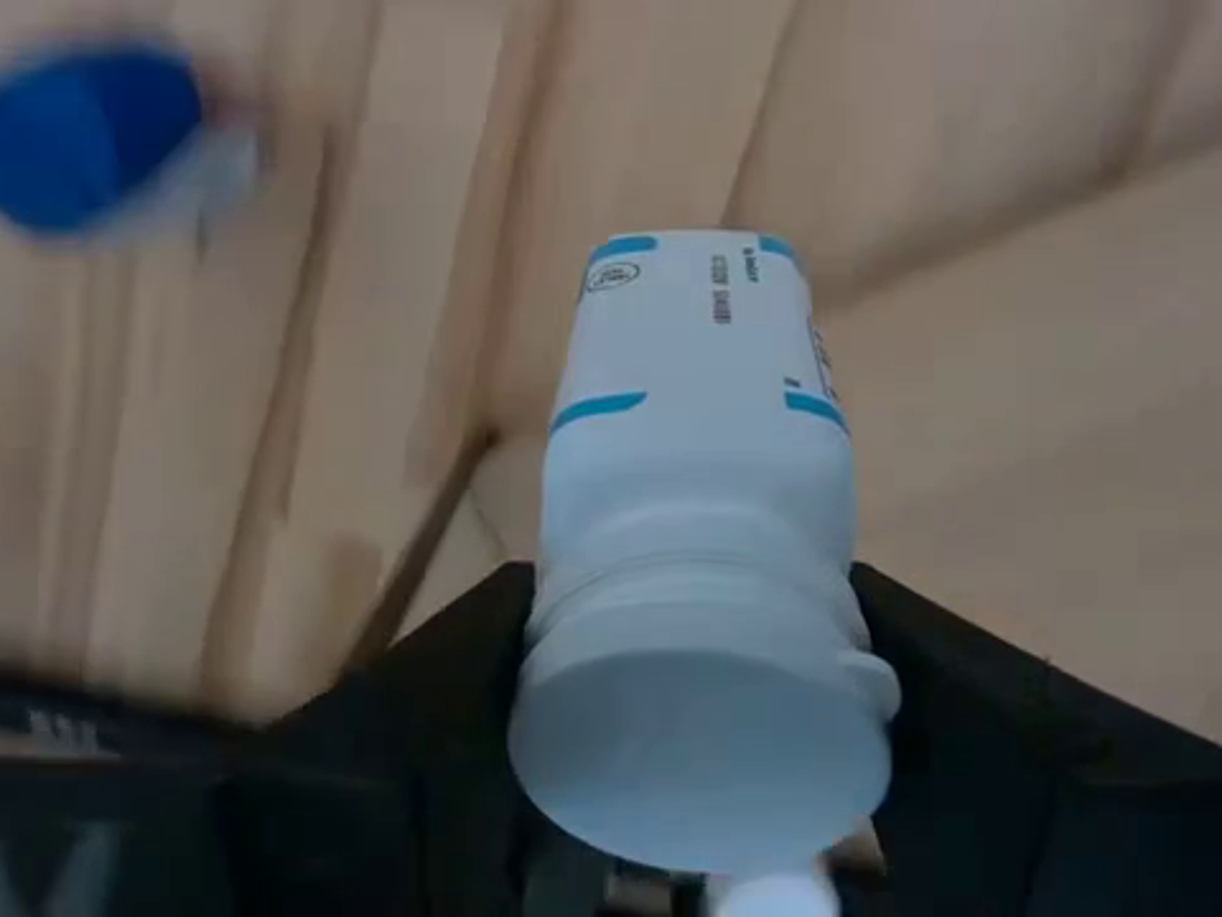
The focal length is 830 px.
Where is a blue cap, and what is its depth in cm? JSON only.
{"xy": [72, 133], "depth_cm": 20.6}
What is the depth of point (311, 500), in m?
0.335
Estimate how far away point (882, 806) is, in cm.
8.5
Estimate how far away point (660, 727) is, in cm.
8.0
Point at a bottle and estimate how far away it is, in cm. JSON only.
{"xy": [698, 485], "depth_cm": 9.2}
